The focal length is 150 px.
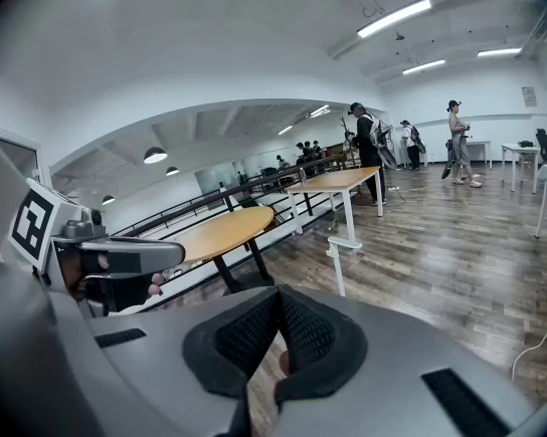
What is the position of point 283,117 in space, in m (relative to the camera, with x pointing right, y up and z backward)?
(0.385, 4.421, -5.818)

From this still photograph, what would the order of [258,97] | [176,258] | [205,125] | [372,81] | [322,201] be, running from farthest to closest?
1. [205,125]
2. [372,81]
3. [322,201]
4. [258,97]
5. [176,258]

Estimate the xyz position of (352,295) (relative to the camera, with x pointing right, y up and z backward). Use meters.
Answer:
(0.635, -0.640, -1.084)

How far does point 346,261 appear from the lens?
57.91 inches

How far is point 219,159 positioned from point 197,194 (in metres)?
1.864

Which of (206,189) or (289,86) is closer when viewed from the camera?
(289,86)

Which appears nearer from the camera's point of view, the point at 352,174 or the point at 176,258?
the point at 176,258

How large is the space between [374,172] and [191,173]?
22.281 ft

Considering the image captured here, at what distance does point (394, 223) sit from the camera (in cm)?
173.5

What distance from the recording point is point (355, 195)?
10.364 ft

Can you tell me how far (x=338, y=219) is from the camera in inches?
90.00

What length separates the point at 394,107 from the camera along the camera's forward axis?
140.09 inches

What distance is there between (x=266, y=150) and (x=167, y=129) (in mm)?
3923

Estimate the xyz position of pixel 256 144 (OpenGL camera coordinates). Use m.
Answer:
(-0.742, 3.221, -6.145)

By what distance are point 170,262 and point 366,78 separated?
6214 millimetres

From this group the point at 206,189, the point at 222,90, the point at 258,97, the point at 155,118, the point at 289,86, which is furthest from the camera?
the point at 206,189

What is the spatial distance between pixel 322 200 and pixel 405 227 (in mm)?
1655

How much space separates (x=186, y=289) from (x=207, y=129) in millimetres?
6035

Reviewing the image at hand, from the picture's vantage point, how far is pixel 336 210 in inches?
109.83

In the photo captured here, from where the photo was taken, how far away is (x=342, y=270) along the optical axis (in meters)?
1.383

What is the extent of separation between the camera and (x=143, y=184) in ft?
17.099

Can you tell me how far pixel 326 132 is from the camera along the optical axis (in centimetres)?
625.4

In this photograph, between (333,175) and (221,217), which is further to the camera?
(333,175)
